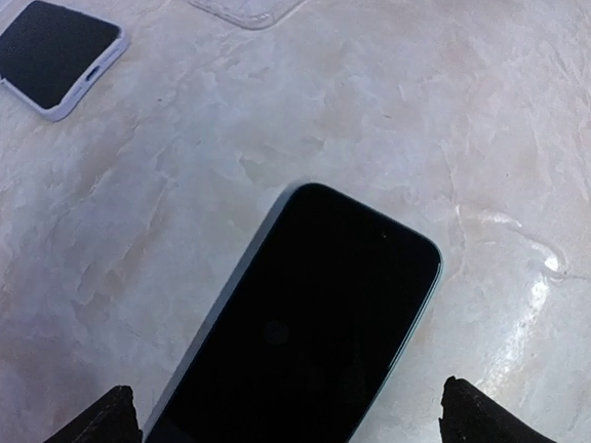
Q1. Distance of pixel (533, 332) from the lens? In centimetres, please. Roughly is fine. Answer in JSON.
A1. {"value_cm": 14}

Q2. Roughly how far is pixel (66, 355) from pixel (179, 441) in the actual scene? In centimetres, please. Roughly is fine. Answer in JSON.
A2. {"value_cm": 7}

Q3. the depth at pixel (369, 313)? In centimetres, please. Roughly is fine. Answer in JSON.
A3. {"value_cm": 14}

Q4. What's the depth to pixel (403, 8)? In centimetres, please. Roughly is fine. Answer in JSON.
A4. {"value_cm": 19}

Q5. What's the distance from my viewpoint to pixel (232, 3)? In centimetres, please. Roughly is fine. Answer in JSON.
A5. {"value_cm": 20}

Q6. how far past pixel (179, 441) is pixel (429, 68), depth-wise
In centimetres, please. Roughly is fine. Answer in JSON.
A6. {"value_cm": 5}

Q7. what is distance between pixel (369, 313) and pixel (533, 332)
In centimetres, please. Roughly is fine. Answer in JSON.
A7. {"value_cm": 8}

